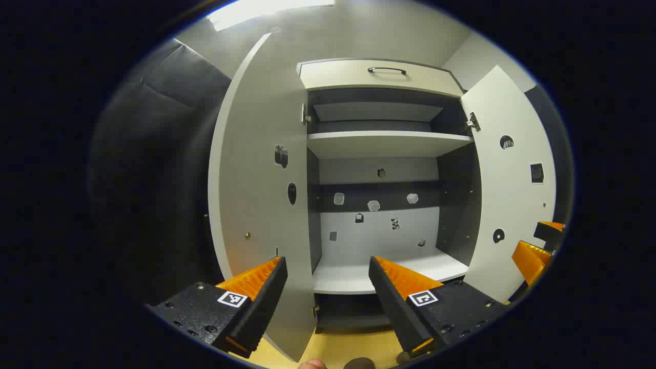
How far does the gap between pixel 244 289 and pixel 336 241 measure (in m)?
0.56

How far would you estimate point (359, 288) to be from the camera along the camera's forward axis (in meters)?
0.34

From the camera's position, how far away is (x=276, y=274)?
0.11 m

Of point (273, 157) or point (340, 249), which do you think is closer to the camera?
point (273, 157)

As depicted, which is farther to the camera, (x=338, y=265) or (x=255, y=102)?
(x=338, y=265)

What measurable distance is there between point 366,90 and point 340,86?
75 mm

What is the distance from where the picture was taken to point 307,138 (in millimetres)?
381

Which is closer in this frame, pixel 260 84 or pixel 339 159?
pixel 260 84

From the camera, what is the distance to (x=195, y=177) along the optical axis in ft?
1.45

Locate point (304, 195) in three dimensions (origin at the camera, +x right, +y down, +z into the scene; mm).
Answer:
(-47, 18, 323)

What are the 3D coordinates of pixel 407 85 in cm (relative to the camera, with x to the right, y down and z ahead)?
(22.0, -31.8, 32.9)

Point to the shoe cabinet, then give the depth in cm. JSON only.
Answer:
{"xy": [384, 143], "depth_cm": 42.2}

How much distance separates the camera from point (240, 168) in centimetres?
13.2

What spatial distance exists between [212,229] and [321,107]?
523mm

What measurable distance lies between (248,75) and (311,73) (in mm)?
345

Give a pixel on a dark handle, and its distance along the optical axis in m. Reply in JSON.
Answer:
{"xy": [387, 69], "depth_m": 0.339}

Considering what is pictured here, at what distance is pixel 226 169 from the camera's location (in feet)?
0.37

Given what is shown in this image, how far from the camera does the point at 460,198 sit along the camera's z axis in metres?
0.41

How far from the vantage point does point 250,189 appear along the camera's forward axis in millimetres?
146
